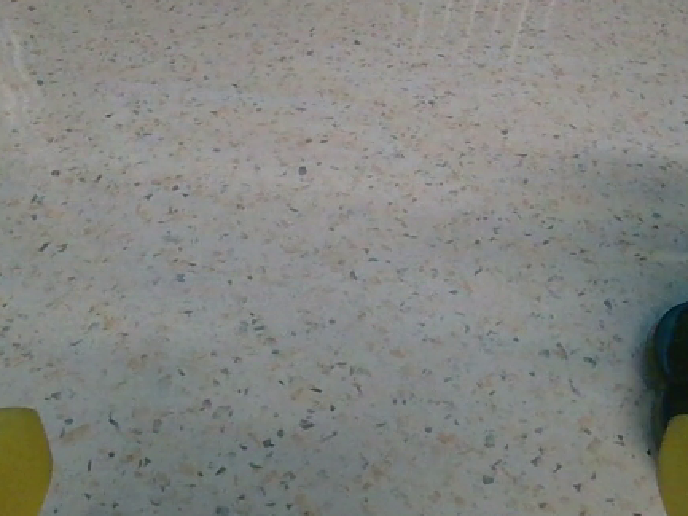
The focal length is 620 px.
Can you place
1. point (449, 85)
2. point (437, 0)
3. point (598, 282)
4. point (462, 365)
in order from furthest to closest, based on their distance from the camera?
point (437, 0), point (449, 85), point (598, 282), point (462, 365)

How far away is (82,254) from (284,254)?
0.072 meters

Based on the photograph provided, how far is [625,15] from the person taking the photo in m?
0.358

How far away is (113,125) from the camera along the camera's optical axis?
0.878 feet

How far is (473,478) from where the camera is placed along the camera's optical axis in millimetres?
176

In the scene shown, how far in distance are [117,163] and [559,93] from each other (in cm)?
21.0

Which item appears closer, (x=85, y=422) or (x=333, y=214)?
(x=85, y=422)

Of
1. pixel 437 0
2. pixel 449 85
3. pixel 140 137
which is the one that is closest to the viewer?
pixel 140 137

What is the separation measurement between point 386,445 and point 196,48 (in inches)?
8.80

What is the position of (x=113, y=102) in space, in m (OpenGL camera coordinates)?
(-0.105, 0.071, -0.278)

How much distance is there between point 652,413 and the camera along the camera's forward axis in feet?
0.630

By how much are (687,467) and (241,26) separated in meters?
0.302

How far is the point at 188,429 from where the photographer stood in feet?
0.594

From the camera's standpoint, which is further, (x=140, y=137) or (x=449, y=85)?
(x=449, y=85)

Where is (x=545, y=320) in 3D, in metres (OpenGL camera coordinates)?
(0.069, -0.021, -0.212)

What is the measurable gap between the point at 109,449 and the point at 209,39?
219mm

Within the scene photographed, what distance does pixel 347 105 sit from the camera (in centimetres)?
28.5

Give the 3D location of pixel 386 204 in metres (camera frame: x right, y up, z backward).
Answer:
(0.017, 0.021, -0.244)

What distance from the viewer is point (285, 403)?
0.188 meters

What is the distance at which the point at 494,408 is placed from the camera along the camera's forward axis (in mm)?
190

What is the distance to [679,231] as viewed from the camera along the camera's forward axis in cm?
24.3

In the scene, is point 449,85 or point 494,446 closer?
point 494,446

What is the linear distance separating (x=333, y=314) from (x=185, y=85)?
14.7cm
